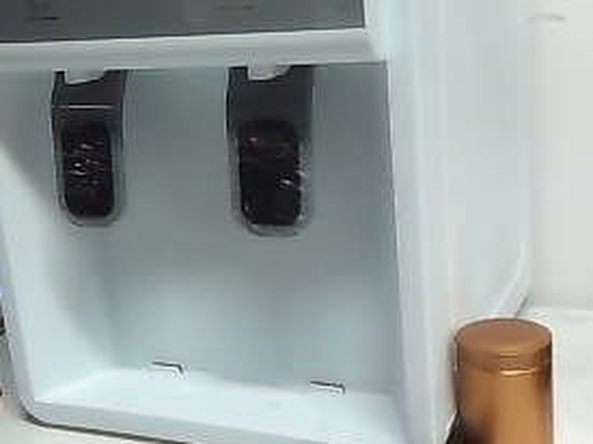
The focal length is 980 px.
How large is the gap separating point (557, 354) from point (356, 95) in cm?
24.2

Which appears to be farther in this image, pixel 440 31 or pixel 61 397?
pixel 61 397

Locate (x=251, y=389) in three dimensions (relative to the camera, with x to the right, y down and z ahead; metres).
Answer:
(-0.025, 0.094, 0.550)

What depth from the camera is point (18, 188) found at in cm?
53.3

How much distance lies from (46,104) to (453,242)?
0.745 feet

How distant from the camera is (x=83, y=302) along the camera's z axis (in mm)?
575

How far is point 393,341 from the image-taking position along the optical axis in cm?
48.7

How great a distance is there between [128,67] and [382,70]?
12.0 centimetres

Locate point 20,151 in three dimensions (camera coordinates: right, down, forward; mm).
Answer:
(-149, -38, 526)

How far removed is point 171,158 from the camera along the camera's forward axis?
0.517 metres

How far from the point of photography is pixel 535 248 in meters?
0.669

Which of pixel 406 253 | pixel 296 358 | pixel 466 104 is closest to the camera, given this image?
pixel 406 253

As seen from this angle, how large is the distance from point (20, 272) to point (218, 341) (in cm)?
11.8

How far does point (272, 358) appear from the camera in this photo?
0.549 meters

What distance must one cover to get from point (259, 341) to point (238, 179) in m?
0.125

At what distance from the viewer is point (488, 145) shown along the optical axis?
531 millimetres

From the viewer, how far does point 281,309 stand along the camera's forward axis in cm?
53.5

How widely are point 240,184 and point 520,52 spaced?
0.720 feet

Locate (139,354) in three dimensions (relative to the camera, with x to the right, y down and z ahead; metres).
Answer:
(-0.095, 0.080, 0.587)

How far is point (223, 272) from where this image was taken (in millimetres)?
542

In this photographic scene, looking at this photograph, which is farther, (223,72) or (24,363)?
(24,363)

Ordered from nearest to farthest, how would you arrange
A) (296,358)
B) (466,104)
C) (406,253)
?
(406,253) → (466,104) → (296,358)

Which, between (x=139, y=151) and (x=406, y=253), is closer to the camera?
(x=406, y=253)
